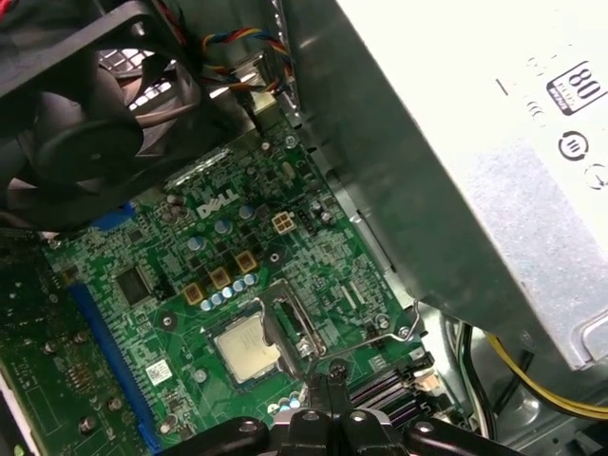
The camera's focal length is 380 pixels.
From where the picture was taken, the spot at pixel column 85, row 175 is about 0.141 m away.
The image puts the spot at pixel column 226, row 267 at a depth of 0.224 m.
A straight line from the spot at pixel column 510, row 223 to the spot at pixel column 245, row 148 would be 0.172 m long.
Measured point to point, the spot at pixel column 307, row 242 and the spot at pixel column 538, row 288 are 0.153 m apart.
Relative to the camera, the spot at pixel column 245, row 148 sits at a depth of 0.225 m.
Measured from the camera, the spot at pixel column 263, row 177 is 0.229 m away.
From the look of it, the spot at pixel column 510, row 223 is 0.081 m from the camera.
Comparing how far the spot at pixel column 538, row 288 and the spot at pixel column 307, row 242 are from the camera, the nearer is the spot at pixel column 538, row 288.
